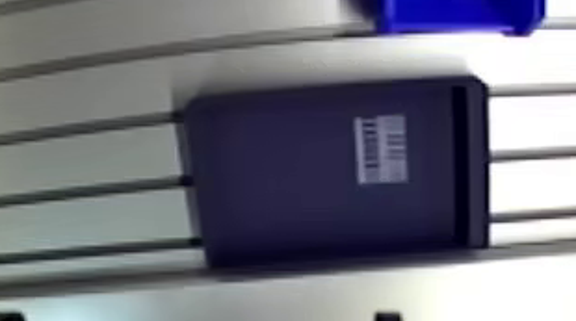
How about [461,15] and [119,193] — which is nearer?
[461,15]

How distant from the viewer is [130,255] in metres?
0.552

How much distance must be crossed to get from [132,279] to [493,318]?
0.954 feet

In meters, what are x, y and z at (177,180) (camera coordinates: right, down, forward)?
(-0.084, 0.015, 0.538)

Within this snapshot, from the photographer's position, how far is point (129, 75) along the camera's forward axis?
0.510m

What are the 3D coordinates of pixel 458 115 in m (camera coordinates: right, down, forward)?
(0.120, -0.033, 0.498)

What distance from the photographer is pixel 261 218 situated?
20.95 inches

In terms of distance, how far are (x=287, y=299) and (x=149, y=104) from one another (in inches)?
7.17

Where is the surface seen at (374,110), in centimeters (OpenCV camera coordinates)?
(6.1, -3.6, 50.6)

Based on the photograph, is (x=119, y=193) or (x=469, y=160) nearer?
(x=469, y=160)

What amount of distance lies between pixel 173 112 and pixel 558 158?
11.50 inches

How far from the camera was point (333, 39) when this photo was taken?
50.0cm

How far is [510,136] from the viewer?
514 mm

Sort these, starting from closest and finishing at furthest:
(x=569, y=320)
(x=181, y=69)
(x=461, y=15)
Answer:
(x=461, y=15) < (x=181, y=69) < (x=569, y=320)

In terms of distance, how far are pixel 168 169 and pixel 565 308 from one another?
0.335 metres

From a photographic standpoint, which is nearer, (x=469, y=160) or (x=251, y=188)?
(x=469, y=160)

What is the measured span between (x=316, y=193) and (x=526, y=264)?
0.174 m

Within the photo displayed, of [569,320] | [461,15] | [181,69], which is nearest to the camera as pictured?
[461,15]

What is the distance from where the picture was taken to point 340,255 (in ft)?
1.766

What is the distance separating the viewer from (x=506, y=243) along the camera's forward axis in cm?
53.9

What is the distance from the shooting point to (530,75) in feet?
1.640

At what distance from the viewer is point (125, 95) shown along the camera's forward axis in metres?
0.514

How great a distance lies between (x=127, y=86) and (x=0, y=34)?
0.109 meters
